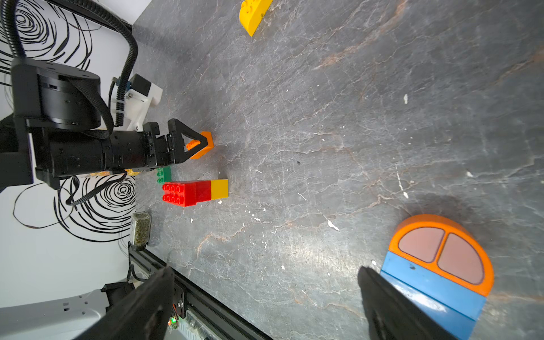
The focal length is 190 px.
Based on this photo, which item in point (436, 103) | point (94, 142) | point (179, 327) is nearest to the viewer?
point (436, 103)

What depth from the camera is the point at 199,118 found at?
1.351 ft

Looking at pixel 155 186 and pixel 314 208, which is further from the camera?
pixel 155 186

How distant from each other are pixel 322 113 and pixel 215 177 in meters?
0.24

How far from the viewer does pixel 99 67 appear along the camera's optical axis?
0.63 meters

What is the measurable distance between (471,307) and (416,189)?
0.09 meters

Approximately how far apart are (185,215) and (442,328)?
1.554ft

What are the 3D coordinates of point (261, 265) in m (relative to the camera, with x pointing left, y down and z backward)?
(0.008, 0.146, -0.312)

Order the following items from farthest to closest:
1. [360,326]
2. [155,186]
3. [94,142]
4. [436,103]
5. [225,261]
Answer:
1. [155,186]
2. [225,261]
3. [94,142]
4. [360,326]
5. [436,103]

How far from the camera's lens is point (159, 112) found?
0.53 meters

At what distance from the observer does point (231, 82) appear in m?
0.35

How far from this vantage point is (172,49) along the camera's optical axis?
0.48 meters

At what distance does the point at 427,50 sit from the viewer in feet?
0.59

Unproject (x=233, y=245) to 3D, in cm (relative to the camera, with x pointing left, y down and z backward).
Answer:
(6.2, 13.2, -35.4)

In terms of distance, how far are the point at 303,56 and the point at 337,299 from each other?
29.7 centimetres

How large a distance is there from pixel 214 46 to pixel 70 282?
787 millimetres

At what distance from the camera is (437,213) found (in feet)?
0.58

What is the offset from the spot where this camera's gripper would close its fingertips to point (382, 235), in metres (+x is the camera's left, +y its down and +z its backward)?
(-0.125, 0.015, -0.110)

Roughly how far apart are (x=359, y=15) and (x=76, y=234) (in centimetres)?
88.2

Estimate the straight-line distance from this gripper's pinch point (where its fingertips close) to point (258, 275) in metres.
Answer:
0.25

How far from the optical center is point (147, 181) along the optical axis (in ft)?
1.96

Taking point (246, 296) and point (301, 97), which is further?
point (246, 296)

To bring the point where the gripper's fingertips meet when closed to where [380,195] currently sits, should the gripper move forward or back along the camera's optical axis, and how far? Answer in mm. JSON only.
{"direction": "forward", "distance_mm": 110}

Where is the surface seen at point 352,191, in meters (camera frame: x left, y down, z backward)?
(-0.101, 0.024, -0.223)

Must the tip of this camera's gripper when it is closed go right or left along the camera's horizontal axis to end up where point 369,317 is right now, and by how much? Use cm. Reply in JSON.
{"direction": "right", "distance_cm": 4.7}

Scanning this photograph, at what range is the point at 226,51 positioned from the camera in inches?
13.93
